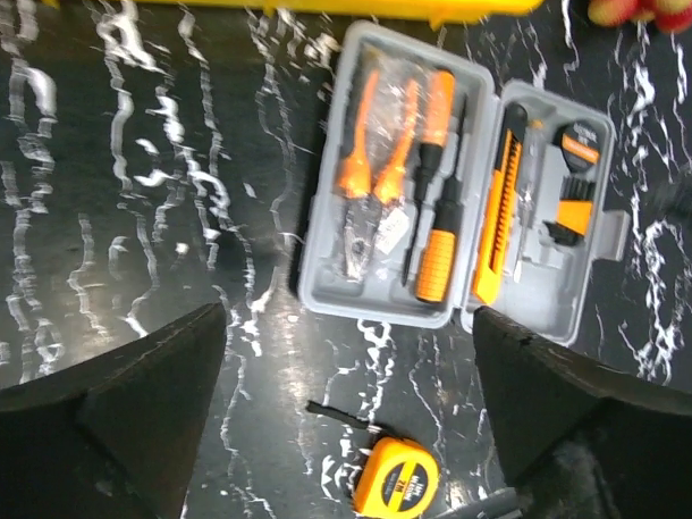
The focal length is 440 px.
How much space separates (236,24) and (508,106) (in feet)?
0.693

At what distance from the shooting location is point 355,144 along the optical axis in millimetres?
302

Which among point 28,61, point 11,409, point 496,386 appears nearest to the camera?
point 11,409

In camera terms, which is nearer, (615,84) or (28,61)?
(28,61)

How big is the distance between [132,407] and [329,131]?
0.241 metres

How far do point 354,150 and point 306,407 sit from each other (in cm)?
18.9

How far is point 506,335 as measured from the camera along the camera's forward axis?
118mm

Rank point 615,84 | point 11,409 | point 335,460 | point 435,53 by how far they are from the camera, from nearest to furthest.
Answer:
point 11,409
point 435,53
point 335,460
point 615,84

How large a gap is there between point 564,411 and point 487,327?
50 mm

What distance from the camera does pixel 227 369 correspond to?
1.012ft

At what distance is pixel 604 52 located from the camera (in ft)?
1.306

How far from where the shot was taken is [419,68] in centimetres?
31.3

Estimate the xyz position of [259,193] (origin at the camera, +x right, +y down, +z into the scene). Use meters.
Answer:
(-0.060, -0.046, 0.307)

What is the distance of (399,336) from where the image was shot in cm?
35.0

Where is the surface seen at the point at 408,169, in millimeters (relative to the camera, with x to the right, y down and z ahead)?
(47, -66, 327)

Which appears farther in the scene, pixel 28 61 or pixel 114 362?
pixel 28 61

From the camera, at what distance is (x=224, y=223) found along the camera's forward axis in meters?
0.301

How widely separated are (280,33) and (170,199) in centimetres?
13.7

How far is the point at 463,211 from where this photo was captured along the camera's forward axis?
0.335m

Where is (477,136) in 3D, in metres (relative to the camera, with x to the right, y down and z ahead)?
(0.100, -0.093, 0.334)

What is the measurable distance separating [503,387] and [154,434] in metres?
0.088

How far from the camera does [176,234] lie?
0.292 m
